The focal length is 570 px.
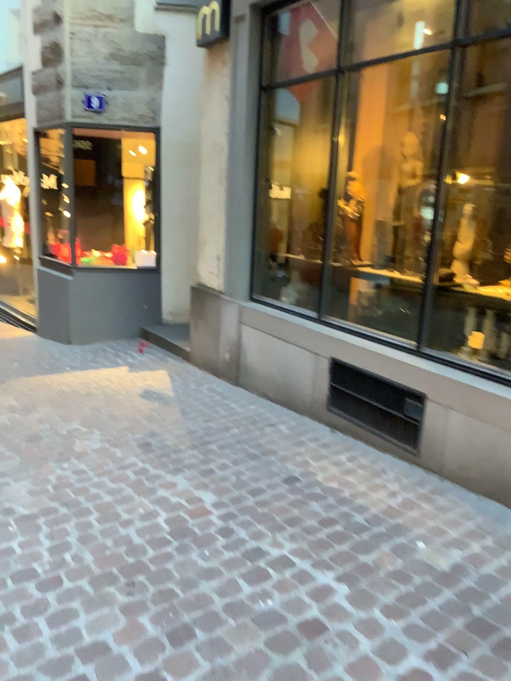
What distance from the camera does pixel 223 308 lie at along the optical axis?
449 cm

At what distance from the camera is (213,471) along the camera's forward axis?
2916mm

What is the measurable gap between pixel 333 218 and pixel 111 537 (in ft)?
8.83

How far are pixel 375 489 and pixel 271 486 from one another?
49cm

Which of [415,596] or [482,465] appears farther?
[482,465]

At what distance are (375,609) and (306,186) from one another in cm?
307

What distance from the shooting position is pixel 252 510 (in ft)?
8.18

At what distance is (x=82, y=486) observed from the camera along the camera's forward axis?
2.75 meters

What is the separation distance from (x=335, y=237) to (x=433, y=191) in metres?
1.16

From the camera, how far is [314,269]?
3.95m

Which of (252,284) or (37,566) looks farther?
(252,284)

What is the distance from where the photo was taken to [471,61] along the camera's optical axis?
410 centimetres

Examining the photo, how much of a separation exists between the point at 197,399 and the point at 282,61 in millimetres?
2443

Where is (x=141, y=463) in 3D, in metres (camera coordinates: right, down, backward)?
(-0.60, 0.69, -3.02)

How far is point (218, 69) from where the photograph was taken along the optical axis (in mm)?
4398

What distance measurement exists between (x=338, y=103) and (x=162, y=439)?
2.64 m

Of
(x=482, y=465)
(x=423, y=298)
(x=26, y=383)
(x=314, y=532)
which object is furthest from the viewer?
(x=26, y=383)

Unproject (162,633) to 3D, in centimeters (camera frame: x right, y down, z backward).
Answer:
(-28, 92, -175)

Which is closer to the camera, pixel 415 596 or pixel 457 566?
pixel 415 596

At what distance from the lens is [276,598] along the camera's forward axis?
1.90 meters

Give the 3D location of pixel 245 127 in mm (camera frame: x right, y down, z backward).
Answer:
(-68, -1462, -4043)

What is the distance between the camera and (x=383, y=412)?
10.2ft

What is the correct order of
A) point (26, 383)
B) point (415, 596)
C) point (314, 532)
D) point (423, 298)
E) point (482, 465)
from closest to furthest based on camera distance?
1. point (415, 596)
2. point (314, 532)
3. point (482, 465)
4. point (423, 298)
5. point (26, 383)
